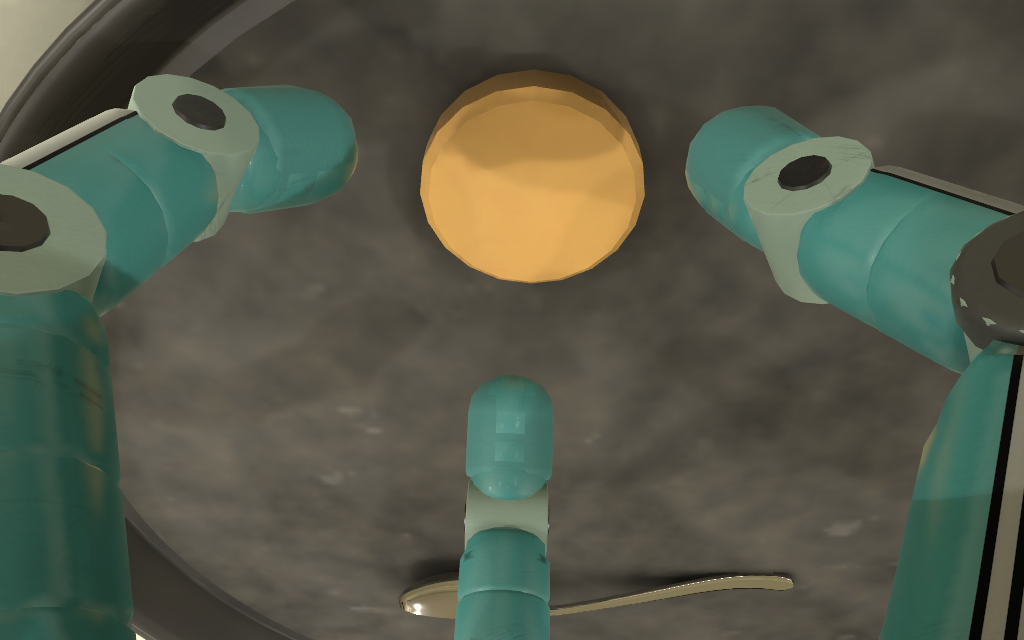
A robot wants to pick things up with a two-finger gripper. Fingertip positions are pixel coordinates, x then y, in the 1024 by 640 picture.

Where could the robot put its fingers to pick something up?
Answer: [[373, 171], [689, 174]]

